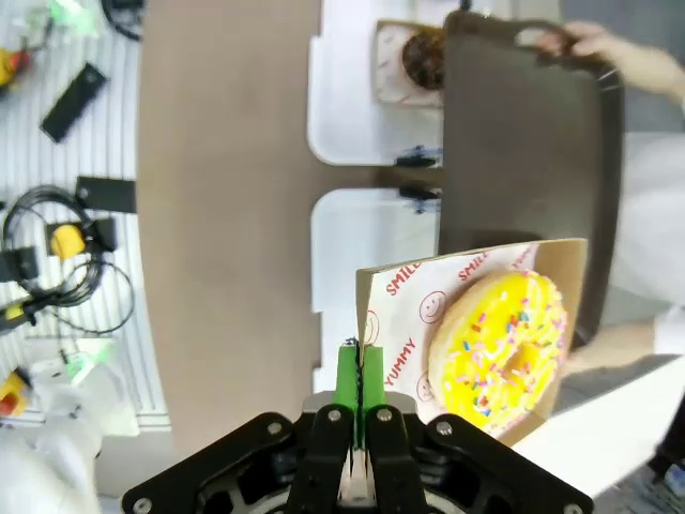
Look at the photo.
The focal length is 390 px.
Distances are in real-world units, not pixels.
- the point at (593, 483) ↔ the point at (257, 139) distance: 161.3 centimeters
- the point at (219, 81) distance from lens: 47.8 centimeters
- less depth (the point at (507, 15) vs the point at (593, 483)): the point at (507, 15)
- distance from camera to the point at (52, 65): 50.1 centimeters
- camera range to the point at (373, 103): 52.9 centimeters
